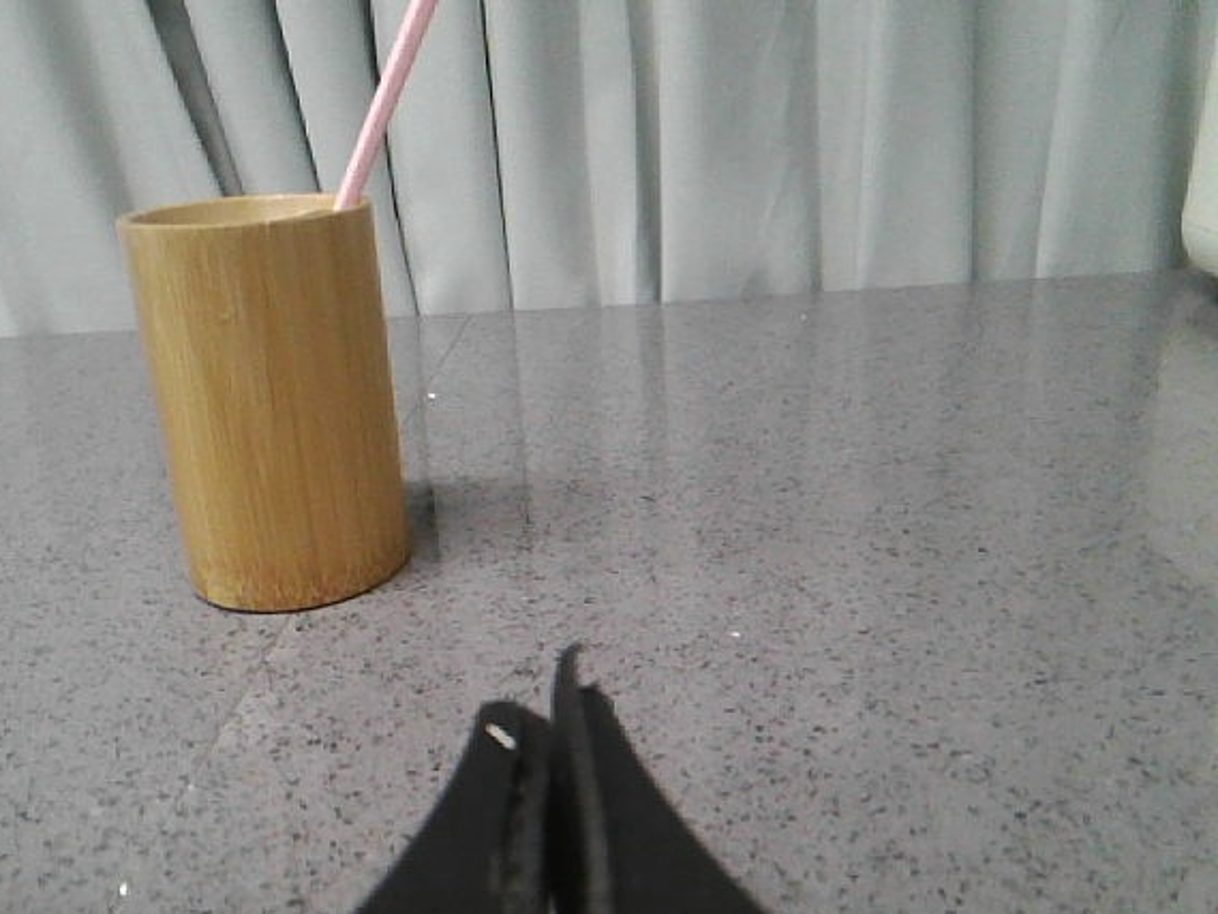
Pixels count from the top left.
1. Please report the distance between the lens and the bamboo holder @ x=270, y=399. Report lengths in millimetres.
333 millimetres
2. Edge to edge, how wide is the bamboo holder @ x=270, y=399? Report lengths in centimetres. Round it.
8 centimetres
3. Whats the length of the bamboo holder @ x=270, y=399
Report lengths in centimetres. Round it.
15 centimetres
